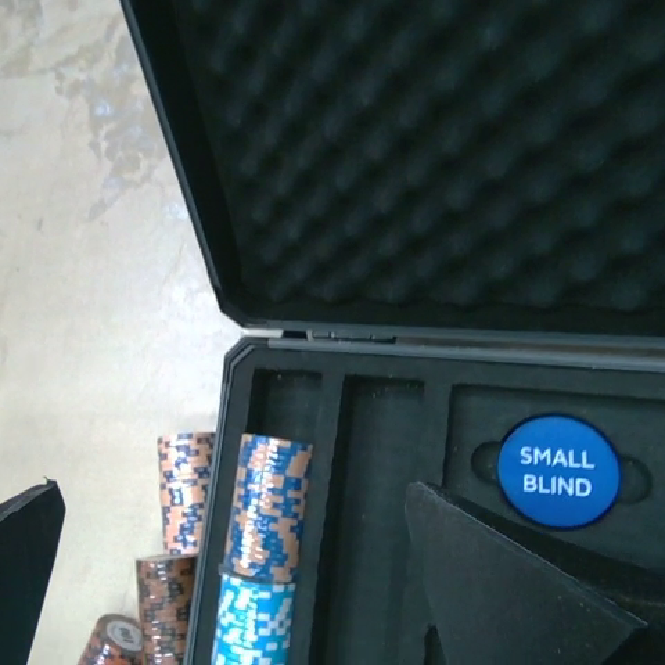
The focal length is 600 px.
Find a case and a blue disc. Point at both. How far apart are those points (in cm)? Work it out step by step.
Case: at (499, 180), depth ≈ 24.8 cm
Blue disc: at (557, 457), depth ≈ 26.7 cm
Offset in the image plane ≈ 12.3 cm
Depth offset = 26.7 − 24.8 = 1.9 cm
Straight-line distance = √(offset in the image plane² + depth offset²) = √(12.3² + 1.9²) = 12.4 cm
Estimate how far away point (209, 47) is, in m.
0.257
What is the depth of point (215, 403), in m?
0.393
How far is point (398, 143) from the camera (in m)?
0.256
